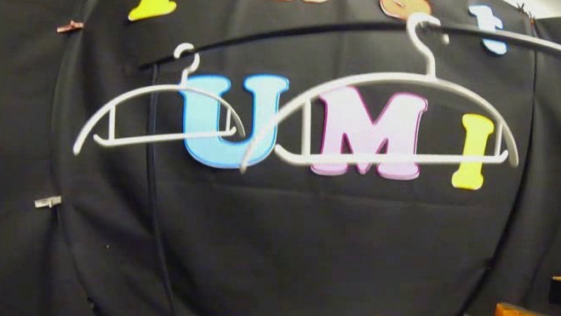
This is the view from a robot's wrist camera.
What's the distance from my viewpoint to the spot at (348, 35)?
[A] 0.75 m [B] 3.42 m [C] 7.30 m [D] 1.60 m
[A] 0.75 m
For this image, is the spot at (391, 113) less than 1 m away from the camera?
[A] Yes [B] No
[A] Yes
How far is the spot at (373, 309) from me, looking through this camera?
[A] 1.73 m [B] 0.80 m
[B] 0.80 m
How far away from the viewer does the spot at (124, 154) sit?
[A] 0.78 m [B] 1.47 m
[A] 0.78 m
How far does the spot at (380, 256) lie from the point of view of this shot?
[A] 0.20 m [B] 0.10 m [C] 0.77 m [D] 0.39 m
[C] 0.77 m
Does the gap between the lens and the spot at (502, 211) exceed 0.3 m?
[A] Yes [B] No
[A] Yes
